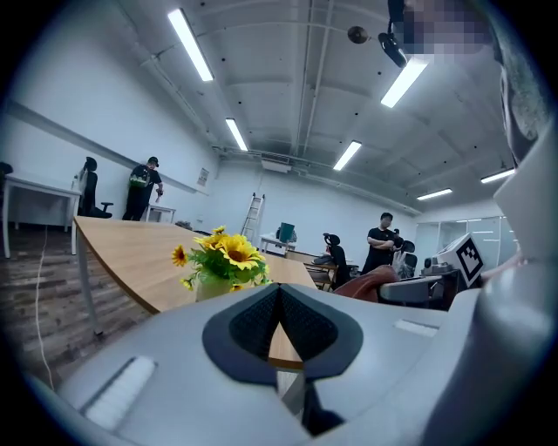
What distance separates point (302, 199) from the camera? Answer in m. 4.5
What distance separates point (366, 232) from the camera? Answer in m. 4.3
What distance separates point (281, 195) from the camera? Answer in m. 4.6
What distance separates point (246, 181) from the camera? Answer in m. 4.7
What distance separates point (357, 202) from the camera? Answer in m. 4.4
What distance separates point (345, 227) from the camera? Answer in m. 4.3
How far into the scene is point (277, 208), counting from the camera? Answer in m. 4.5
